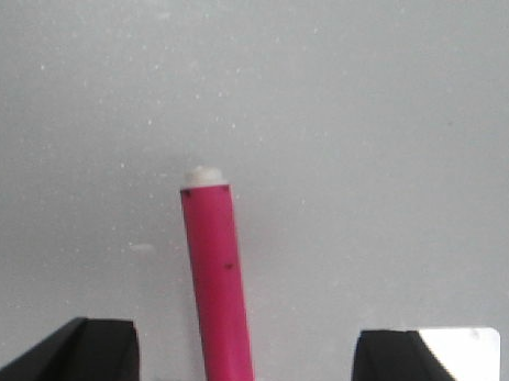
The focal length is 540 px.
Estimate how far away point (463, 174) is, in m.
0.179
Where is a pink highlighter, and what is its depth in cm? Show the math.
Pixel: (207, 203)
Edges: (203, 350), (248, 344)
Span in the image = sqrt((248 - 203)^2 + (350 - 344)^2) = 45 px
Real span ≈ 1.4 cm
Distance = focal length * real span / span in the image = 540 * 1.4 / 45 = 16.8 cm
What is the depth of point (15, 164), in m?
0.172
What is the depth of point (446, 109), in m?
0.177
